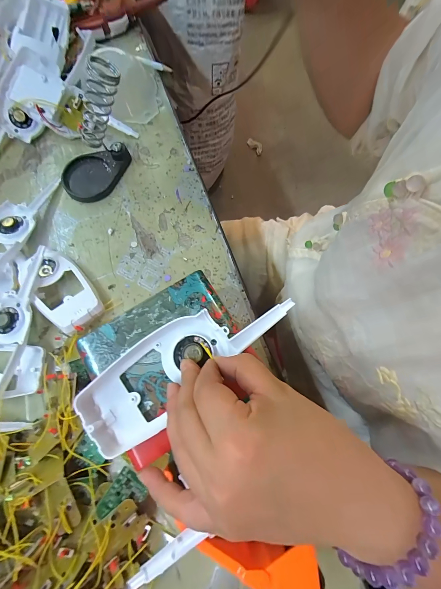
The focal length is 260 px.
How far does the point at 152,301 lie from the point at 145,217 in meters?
0.17

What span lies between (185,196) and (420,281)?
0.897ft

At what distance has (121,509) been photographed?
0.775 feet

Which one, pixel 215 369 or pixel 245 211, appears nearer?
pixel 215 369

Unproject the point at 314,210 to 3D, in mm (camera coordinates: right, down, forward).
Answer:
(404, -361, 1132)

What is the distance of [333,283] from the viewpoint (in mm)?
250

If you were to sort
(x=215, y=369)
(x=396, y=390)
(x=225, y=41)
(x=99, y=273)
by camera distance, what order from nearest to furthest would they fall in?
(x=215, y=369), (x=396, y=390), (x=99, y=273), (x=225, y=41)

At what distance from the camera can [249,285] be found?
466 mm

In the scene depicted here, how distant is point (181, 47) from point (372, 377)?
0.79 metres

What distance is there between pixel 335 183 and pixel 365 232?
41.68 inches

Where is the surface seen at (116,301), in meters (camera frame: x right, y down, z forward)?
(-0.122, 0.008, 0.311)

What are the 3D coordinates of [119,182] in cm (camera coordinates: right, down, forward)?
(-13.3, -14.8, 35.0)

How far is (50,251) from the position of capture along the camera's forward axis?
12.31 inches

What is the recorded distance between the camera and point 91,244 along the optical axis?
0.33m

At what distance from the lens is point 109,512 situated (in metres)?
0.23

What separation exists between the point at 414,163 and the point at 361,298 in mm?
103

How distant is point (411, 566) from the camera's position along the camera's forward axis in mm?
122

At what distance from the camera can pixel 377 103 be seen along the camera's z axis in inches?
10.82

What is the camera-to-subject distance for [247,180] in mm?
1128

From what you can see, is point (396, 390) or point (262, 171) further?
point (262, 171)

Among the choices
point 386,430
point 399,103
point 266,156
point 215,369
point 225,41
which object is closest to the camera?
point 215,369

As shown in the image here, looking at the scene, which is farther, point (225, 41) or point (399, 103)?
point (225, 41)

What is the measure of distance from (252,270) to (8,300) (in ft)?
1.11
